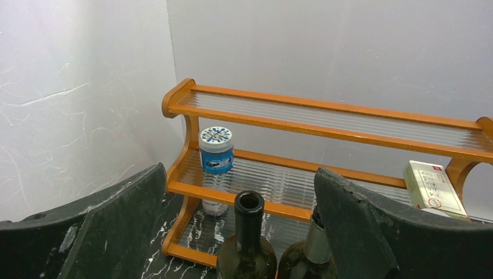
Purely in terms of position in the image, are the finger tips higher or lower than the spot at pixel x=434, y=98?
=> lower
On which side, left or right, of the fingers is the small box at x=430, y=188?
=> right
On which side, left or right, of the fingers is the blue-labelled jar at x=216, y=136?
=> left
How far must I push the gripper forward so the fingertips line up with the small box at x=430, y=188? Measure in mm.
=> ~117 mm
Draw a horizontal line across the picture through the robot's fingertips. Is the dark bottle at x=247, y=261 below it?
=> yes
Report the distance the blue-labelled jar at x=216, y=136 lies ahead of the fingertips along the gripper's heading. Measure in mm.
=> ~219 mm
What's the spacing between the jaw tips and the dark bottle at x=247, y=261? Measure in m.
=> ~0.169 m
